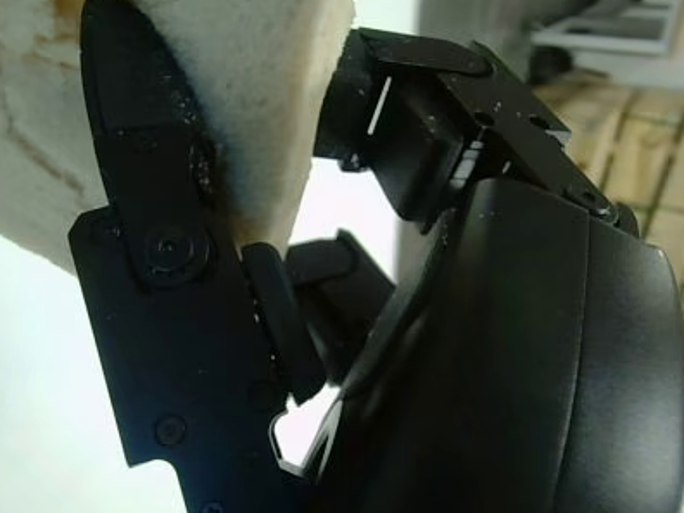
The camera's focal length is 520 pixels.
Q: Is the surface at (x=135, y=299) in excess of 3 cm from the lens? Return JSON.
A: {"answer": true}
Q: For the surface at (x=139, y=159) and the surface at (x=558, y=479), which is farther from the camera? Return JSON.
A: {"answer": "surface at (x=139, y=159)"}
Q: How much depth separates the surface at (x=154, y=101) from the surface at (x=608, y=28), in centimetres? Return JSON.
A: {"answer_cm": 313}
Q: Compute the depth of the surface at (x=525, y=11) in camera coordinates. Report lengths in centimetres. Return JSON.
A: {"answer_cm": 291}
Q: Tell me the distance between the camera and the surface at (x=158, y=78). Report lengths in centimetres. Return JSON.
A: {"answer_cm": 8}
